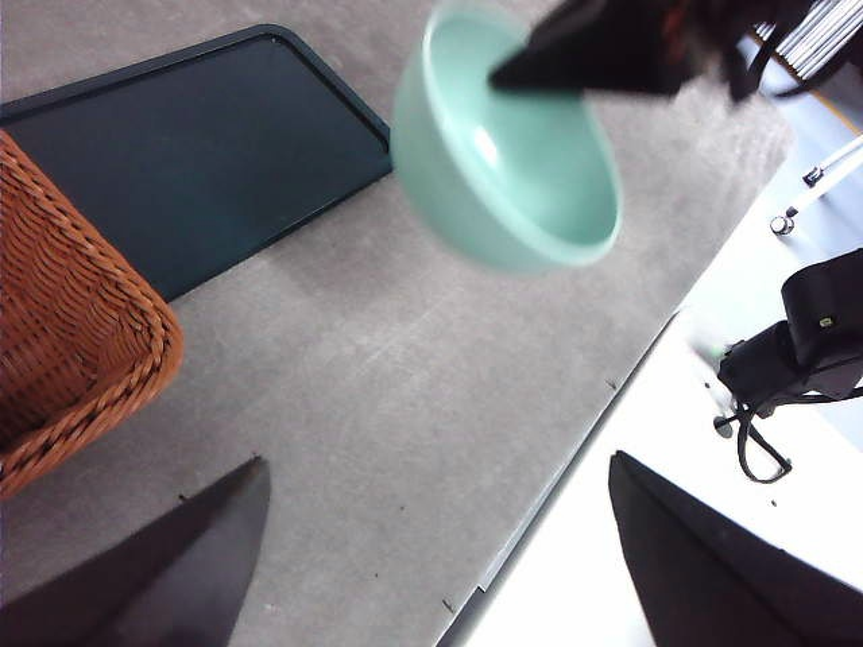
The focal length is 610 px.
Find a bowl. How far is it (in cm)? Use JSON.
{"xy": [507, 171], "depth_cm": 37.1}
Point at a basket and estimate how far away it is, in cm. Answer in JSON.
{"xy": [91, 340], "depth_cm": 32.1}
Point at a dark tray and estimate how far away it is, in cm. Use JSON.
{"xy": [196, 154], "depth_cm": 42.2}
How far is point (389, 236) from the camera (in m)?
0.465
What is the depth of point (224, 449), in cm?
34.2
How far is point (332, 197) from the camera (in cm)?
45.3
